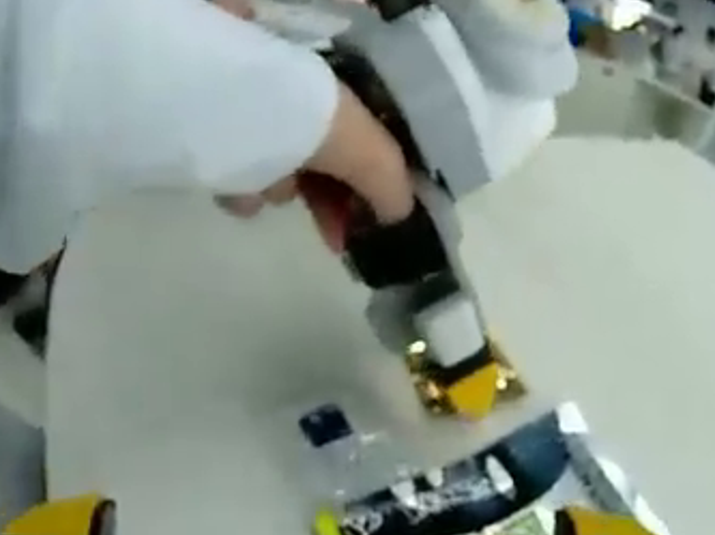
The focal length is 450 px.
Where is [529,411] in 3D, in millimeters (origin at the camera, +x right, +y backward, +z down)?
(101, -242, 82)

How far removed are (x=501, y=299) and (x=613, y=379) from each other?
101 mm

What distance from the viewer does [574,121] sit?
7.941 ft

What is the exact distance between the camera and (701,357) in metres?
0.286

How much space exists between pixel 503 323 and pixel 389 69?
218 mm

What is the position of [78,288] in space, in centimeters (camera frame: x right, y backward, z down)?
(-21.2, -30.0, 1.3)

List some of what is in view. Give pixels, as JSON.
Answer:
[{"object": "gold sachet", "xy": [424, 387]}]

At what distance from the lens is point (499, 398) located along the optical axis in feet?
0.816

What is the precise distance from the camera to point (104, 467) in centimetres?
18.9

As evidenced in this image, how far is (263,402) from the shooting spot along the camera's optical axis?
23.6cm

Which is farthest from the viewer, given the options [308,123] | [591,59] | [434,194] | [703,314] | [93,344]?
[591,59]

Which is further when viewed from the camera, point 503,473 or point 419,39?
point 503,473

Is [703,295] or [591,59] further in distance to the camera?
[591,59]

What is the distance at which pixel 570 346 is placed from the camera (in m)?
0.288

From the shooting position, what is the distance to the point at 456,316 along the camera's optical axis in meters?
0.165

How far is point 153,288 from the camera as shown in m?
0.306

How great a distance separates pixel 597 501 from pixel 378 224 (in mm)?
181

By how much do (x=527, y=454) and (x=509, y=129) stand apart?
0.534 ft
